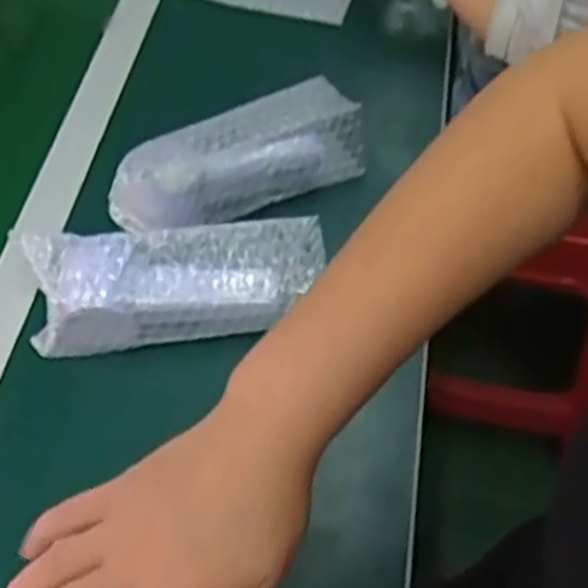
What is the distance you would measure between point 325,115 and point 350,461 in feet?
0.893

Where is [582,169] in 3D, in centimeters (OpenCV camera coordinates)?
(11.5, -5.0, 35.3)

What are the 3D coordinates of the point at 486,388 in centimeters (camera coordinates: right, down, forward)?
(26.8, 13.1, 124.6)

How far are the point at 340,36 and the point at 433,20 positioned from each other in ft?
0.314

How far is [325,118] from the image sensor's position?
0.690m

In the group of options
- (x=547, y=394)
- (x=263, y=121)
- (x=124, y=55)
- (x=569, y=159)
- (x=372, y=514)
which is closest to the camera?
(x=569, y=159)

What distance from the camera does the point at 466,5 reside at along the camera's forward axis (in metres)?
0.852

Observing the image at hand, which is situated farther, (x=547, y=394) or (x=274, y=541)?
(x=547, y=394)

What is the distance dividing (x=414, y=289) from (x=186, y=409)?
286 mm

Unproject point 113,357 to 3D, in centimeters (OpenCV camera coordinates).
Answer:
(-12.9, 4.5, 62.9)

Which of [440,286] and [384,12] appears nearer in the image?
[440,286]

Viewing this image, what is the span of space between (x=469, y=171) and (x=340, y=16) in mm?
604

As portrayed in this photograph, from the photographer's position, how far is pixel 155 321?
24.07 inches

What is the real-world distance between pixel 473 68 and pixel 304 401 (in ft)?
2.327

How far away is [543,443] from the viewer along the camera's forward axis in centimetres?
130.8

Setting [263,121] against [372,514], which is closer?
[372,514]

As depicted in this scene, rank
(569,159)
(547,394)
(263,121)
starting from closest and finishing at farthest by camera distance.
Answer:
(569,159), (263,121), (547,394)

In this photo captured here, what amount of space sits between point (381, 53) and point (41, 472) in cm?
54.1

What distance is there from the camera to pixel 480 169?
364mm

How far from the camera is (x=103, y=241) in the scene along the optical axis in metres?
0.611

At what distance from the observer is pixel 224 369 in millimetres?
633

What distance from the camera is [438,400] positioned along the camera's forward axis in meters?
1.268

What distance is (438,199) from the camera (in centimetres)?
36.9
